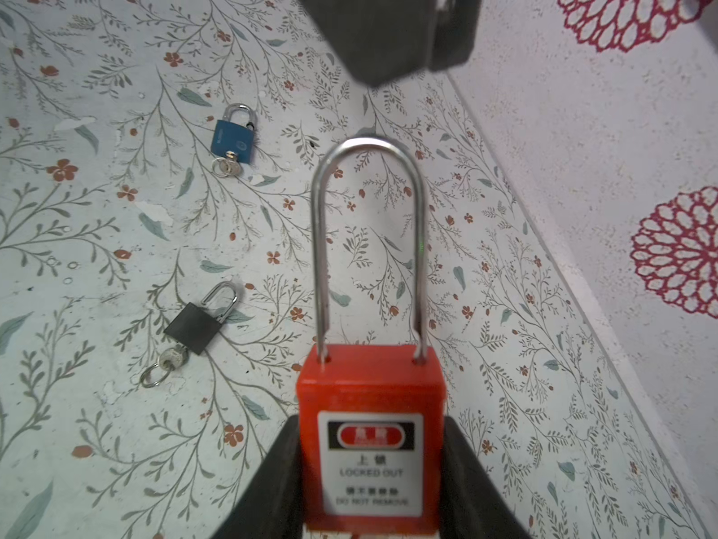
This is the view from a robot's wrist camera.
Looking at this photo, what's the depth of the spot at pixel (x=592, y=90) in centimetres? The spot at pixel (x=592, y=90) sits about 43.4 centimeters away.
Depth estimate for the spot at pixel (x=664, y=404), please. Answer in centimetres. Maybe 47.7 centimeters.
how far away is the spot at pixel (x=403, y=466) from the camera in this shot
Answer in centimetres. That's 7.2 centimeters.
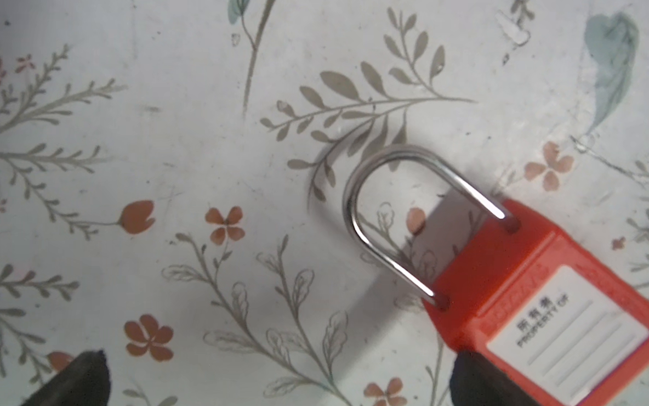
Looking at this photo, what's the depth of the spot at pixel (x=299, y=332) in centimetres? The spot at pixel (x=299, y=332) sits about 12.3 centimeters away.
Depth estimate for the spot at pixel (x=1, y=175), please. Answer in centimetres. Maybe 9.7 centimeters.
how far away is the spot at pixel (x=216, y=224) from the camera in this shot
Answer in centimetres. That's 10.8 centimeters.
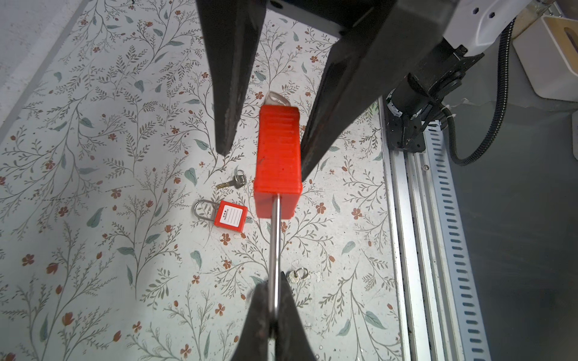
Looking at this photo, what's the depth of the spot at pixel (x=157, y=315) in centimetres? The spot at pixel (x=157, y=315) sits about 29.0 centimeters away.
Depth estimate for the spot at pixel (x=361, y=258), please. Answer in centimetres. Maybe 32.9 centimeters.
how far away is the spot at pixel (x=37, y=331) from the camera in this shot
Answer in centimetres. That's 27.6 centimeters.
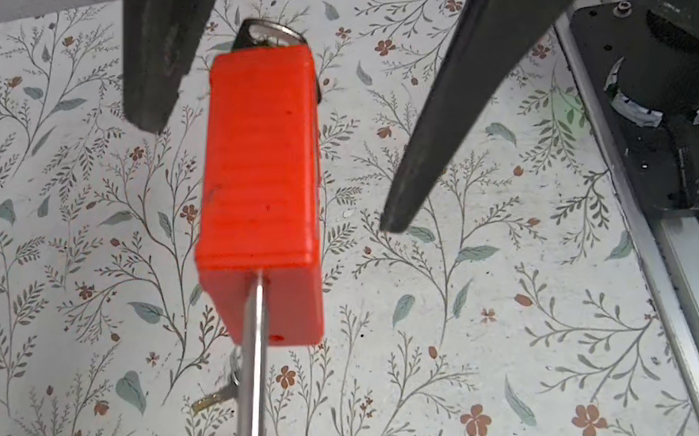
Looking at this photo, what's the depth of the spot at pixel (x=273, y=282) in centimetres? The spot at pixel (x=273, y=282) sits about 8.7 centimeters away.
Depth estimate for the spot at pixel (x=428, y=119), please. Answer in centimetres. Maybe 11.0 centimeters.
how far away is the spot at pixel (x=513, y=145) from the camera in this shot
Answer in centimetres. That's 46.4 centimeters.
